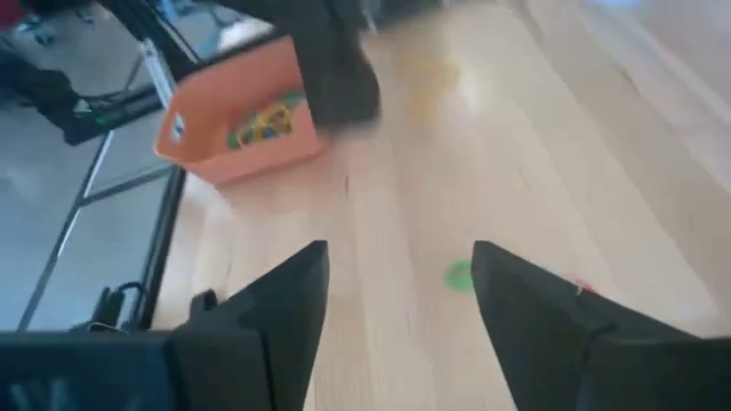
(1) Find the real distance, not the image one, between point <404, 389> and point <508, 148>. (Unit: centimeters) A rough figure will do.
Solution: 23 centimeters
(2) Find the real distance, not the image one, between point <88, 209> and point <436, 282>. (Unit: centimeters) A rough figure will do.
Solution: 241 centimeters
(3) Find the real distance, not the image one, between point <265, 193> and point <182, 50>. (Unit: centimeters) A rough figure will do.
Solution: 31 centimeters
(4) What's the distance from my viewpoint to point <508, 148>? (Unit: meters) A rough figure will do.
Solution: 0.35 meters
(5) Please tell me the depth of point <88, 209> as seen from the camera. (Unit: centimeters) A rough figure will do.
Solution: 209 centimeters
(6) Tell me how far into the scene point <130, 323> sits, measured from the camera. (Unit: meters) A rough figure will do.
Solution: 0.39 meters
